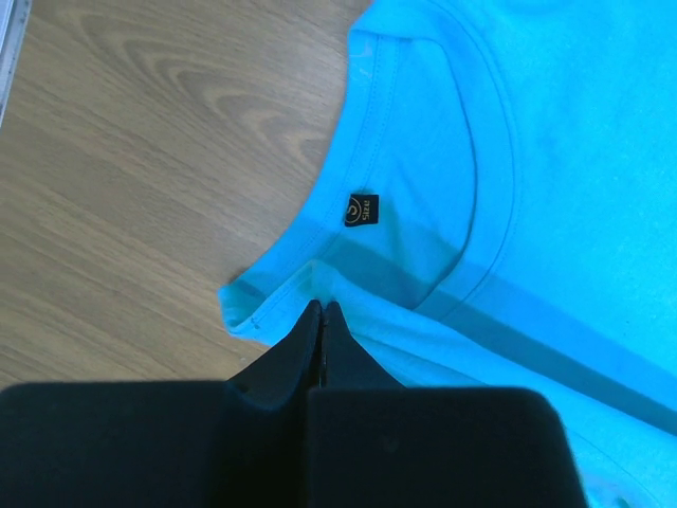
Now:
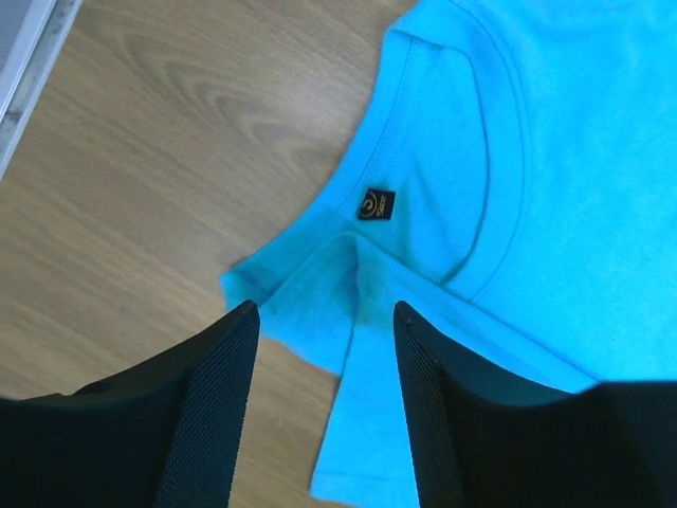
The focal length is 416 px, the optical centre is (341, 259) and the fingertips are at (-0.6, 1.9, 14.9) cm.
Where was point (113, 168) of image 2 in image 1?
[89, 155]
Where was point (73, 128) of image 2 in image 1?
[46, 118]
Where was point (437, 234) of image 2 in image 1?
[428, 232]
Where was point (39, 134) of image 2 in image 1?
[15, 127]
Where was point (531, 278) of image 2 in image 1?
[531, 269]
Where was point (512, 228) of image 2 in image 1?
[506, 218]
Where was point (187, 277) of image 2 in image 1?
[173, 259]
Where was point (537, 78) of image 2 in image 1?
[517, 58]
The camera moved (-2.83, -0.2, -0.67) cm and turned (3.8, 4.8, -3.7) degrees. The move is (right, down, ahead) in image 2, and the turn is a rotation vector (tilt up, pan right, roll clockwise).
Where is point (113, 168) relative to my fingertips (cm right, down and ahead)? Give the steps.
Same point in image 1: (89, 155)
Lens distortion: small
Without the rotation = (89, 155) rotated by (-3.8, -4.8, 3.7) degrees = (50, 161)
Parallax in x = 50 - 113 = -63 px
Pixels from centre = 50 - 341 = -291 px
Depth = (focal length * move right - pixels from centre * move ahead) / parallax = (416 * (-2.83) - (-291) * (-0.67)) / (-63) = (-1177.28 - 194.97) / (-63) = -1372.25 / (-63) = 21.8 cm
Right of the camera = (x - centre x) * depth / focal length = (113 - 341) * 21.8 / 416 = -11.9 cm
Down from the camera = (y - centre y) * depth / focal length = (168 - 259) * 21.8 / 416 = -4.8 cm
Offset = (right, down, depth) - fingertips = (-11.9, -4.8, 21.8) - (-0.6, 1.9, 14.9) = (-11.3, -6.7, 6.9) cm
Between the fingers? no
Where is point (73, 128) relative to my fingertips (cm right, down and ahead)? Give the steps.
Same point in image 1: (46, 118)
Lens distortion: small
Without the rotation = (46, 118) rotated by (-3.8, -4.8, 3.7) degrees = (7, 120)
Parallax in x = 7 - 73 = -66 px
Pixels from centre = 7 - 341 = -334 px
Depth = (focal length * move right - pixels from centre * move ahead) / parallax = (416 * (-2.83) - (-334) * (-0.67)) / (-66) = (-1177.28 - 223.78) / (-66) = -1401.06 / (-66) = 21.2 cm
Right of the camera: about -13.9 cm
Down from the camera: about -6.7 cm
Offset = (right, down, depth) - fingertips = (-13.9, -6.7, 21.2) - (-0.6, 1.9, 14.9) = (-13.3, -8.6, 6.3) cm
Between the fingers? no
